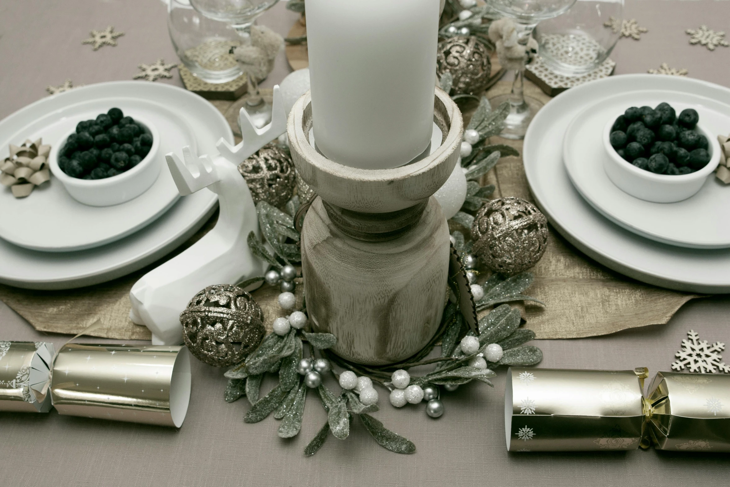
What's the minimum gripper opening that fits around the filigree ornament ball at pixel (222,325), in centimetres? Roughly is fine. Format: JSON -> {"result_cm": 5}
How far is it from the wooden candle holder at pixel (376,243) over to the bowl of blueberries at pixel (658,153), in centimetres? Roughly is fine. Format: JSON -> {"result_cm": 24}
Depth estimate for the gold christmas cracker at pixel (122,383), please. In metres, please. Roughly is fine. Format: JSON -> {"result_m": 0.55}
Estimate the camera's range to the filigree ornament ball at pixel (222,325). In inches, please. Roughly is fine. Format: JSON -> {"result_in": 22}
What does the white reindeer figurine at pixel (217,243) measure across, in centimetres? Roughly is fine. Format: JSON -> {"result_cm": 10}
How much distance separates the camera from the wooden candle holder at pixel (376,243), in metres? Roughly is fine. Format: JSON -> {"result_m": 0.53}
